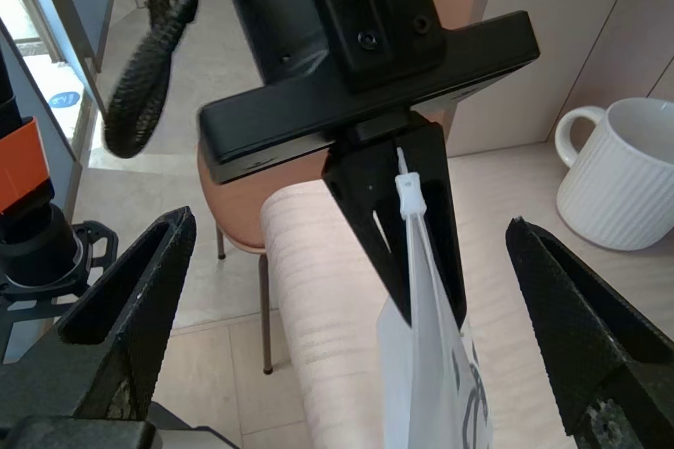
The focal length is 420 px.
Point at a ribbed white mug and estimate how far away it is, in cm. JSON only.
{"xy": [637, 170], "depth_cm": 30.2}
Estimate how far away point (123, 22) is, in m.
2.42
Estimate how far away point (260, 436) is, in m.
0.97
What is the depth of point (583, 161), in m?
0.34
